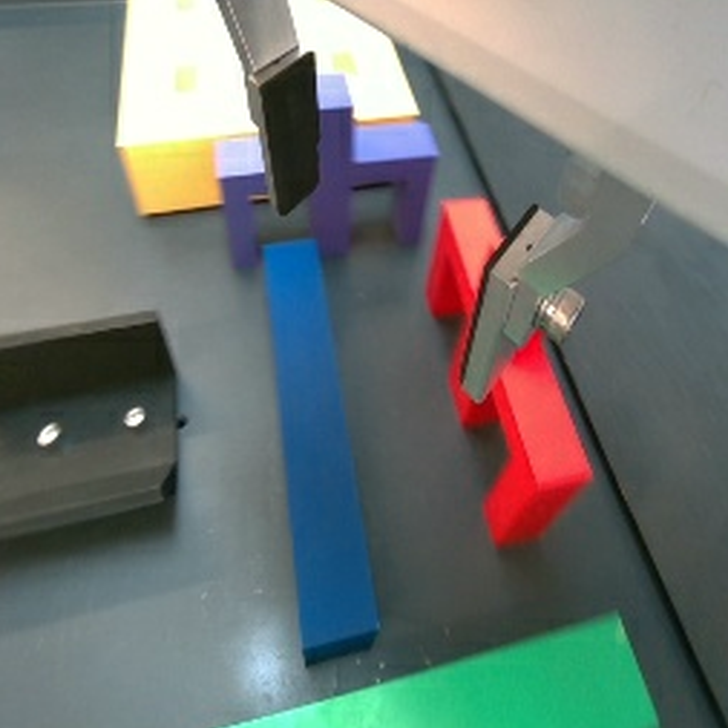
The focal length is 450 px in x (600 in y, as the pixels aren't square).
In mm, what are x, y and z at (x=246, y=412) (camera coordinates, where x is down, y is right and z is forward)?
(24, -79, 298)

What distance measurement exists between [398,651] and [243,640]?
0.276 ft

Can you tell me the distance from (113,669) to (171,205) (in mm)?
258

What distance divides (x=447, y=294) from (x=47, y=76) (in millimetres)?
434

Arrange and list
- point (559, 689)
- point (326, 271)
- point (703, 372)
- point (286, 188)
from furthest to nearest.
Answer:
point (326, 271) → point (703, 372) → point (559, 689) → point (286, 188)

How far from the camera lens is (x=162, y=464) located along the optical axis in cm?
27.0

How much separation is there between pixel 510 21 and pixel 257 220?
1.107 feet

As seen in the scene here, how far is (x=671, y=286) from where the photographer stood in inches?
11.38

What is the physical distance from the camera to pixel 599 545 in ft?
0.915

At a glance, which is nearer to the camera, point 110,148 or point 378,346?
point 378,346

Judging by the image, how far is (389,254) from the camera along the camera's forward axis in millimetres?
373

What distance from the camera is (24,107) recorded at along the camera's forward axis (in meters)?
0.418

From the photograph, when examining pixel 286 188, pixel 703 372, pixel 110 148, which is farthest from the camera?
pixel 110 148

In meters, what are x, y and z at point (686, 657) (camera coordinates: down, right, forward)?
(0.124, 0.181, 0.255)

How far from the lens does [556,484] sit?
0.221 metres

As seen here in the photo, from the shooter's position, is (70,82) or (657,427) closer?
(657,427)

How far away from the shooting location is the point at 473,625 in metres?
0.252

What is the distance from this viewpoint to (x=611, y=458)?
0.966 feet

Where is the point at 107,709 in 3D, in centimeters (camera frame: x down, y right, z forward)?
(12.9, -12.8, 21.9)

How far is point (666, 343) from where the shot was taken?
0.937 feet

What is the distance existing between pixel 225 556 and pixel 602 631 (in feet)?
0.659

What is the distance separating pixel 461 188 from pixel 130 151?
0.911 feet

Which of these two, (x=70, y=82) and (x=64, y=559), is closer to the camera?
(x=64, y=559)
